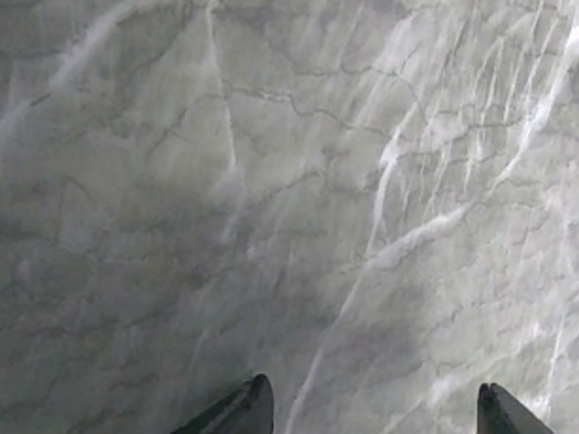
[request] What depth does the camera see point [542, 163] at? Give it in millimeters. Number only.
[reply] 181
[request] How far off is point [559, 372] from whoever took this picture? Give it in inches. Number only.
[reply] 8.2
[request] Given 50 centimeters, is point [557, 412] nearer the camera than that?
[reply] Yes
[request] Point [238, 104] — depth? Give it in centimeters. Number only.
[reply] 13.5
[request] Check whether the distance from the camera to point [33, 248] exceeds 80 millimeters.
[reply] Yes
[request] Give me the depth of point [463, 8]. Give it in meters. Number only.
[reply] 0.156
